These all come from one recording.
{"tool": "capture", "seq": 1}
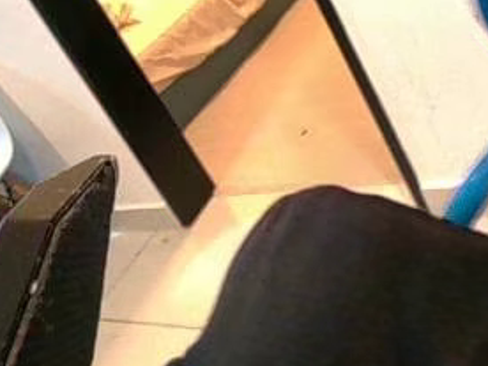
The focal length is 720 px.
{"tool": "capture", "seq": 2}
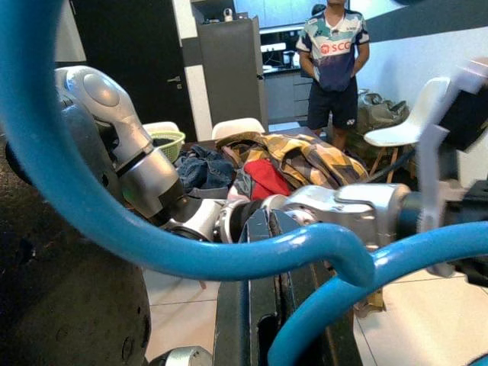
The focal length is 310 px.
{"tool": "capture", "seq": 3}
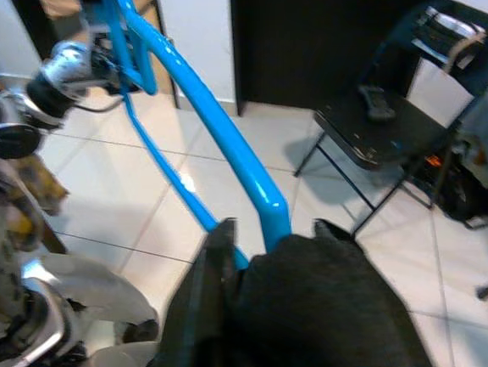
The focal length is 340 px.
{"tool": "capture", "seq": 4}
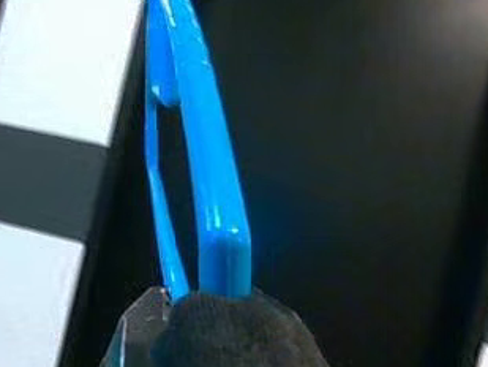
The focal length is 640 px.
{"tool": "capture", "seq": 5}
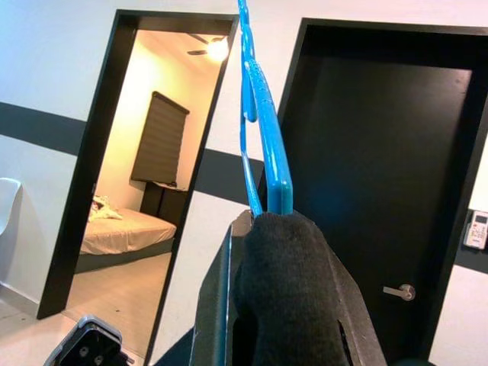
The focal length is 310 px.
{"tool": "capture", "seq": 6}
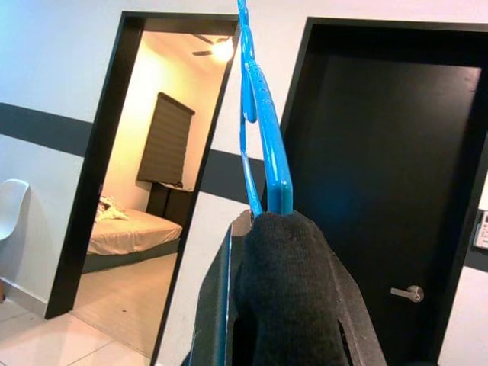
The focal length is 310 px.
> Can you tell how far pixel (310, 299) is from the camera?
6.2 cm
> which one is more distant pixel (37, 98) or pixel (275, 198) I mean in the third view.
pixel (37, 98)
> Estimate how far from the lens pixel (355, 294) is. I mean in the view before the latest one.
7.7 cm
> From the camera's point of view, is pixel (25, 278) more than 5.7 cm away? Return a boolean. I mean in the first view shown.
true
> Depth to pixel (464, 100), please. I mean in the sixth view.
120.0 cm
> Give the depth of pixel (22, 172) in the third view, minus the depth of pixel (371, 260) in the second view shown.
87.9 cm
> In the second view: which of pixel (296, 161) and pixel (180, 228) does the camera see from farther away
pixel (296, 161)
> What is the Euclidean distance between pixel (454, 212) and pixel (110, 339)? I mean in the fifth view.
128.8 cm
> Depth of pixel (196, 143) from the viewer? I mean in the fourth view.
8.7 cm
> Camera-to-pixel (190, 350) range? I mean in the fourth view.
6.9 cm
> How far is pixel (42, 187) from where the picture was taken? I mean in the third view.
100.1 cm
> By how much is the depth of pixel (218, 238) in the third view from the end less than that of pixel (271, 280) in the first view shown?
4.8 cm
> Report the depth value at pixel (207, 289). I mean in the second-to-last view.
8.0 cm
